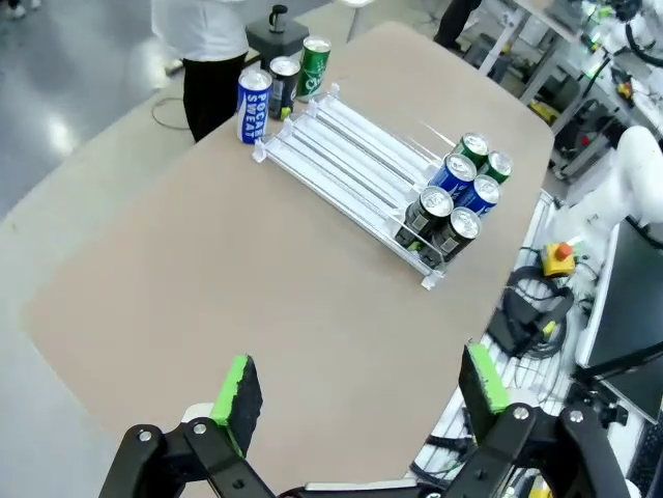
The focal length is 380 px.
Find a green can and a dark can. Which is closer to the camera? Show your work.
Green can: pixel (316, 51), depth ~ 60.6 cm
Dark can: pixel (433, 206), depth ~ 51.4 cm
Comparison: 51.4 < 60.6
Closer to the camera: dark can
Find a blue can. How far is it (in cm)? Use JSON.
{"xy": [457, 173], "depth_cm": 53.3}
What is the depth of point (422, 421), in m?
0.509
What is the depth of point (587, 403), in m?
0.713
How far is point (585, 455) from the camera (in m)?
0.073
